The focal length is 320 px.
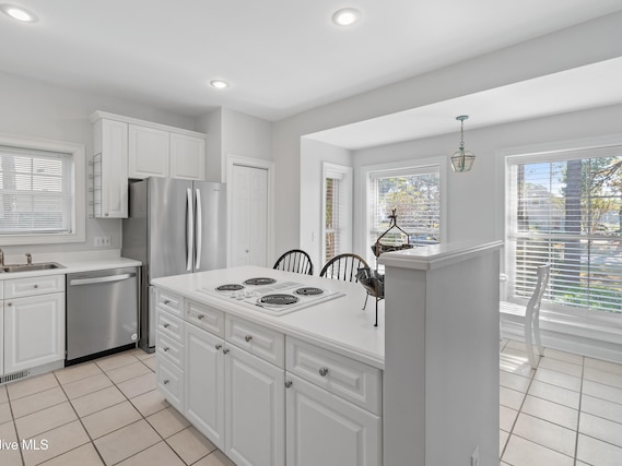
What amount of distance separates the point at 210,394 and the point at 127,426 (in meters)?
0.79

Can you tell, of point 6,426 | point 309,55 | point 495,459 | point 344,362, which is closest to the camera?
point 344,362

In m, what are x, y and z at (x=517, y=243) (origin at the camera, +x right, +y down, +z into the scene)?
(2.40, 0.13, 3.85)

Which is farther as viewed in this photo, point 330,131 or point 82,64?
point 330,131

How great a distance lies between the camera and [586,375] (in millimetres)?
2904

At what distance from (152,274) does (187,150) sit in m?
1.65

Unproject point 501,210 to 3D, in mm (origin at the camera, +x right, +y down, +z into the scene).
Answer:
(2209, -269, 3838)

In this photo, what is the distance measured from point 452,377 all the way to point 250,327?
88cm

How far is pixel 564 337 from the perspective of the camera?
3.46 m

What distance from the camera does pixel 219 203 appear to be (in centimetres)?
375

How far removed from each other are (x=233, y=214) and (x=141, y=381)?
6.92 ft

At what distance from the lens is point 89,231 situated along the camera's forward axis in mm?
3464

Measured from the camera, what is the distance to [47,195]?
3.23 meters

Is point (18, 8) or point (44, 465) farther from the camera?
point (18, 8)

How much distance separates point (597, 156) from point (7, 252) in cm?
589

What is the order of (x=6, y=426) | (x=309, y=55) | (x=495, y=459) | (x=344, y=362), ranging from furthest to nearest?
(x=309, y=55)
(x=6, y=426)
(x=495, y=459)
(x=344, y=362)

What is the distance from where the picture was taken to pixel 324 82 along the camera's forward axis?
3.29 m

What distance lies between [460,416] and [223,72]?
3215mm

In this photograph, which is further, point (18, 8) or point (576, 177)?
point (576, 177)

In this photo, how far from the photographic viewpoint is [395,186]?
4.84 meters

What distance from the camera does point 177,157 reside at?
3875 millimetres

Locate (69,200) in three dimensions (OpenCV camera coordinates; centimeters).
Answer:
(-262, -36, 337)

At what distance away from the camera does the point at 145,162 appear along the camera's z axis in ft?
11.7
